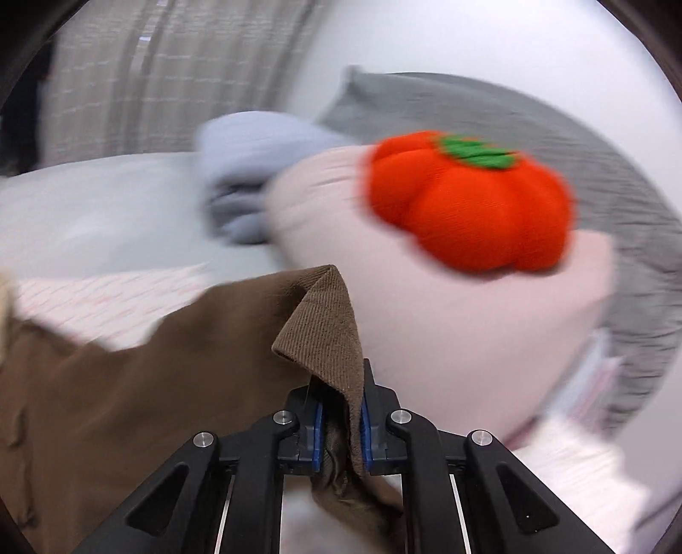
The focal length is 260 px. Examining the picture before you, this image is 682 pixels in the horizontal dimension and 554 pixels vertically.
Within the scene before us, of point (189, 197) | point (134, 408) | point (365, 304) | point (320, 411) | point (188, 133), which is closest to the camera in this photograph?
point (320, 411)

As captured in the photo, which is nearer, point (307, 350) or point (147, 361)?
point (307, 350)

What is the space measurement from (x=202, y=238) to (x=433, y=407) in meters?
0.495

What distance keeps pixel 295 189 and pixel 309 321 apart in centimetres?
40.6

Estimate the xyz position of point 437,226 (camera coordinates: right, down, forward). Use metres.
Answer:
(0.111, -0.081, 0.281)

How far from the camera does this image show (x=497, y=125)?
58.5 centimetres

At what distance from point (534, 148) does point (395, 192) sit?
611 millimetres

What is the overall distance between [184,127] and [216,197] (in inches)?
66.60

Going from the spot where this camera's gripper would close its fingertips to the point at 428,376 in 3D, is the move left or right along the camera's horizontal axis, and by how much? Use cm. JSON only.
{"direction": "right", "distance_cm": 8.6}

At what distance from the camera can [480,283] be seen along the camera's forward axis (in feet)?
0.845

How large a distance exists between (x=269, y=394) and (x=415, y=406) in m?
0.155

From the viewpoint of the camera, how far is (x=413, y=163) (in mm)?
308

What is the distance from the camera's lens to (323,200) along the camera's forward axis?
39.5 centimetres

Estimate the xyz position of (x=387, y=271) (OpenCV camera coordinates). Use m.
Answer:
(0.053, -0.029, 0.304)

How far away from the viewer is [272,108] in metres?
1.738

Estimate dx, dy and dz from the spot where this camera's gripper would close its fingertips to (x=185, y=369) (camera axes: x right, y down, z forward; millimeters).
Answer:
(-121, 19, 42)

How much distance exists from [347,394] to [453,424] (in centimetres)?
20.3

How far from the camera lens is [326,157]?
0.450 metres

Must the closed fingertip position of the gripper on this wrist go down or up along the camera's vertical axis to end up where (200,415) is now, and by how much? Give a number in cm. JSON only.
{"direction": "down", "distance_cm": 5.3}

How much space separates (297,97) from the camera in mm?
1565

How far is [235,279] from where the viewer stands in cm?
41.1

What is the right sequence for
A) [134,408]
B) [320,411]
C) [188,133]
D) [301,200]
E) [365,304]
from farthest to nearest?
1. [188,133]
2. [301,200]
3. [365,304]
4. [134,408]
5. [320,411]

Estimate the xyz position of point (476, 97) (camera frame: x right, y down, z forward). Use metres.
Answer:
(0.462, -0.685, 0.616)

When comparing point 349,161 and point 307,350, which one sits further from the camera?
point 349,161

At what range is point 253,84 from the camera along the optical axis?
1.477 metres

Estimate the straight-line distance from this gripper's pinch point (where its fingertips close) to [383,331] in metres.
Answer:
0.166

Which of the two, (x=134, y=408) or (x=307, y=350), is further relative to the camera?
(x=134, y=408)
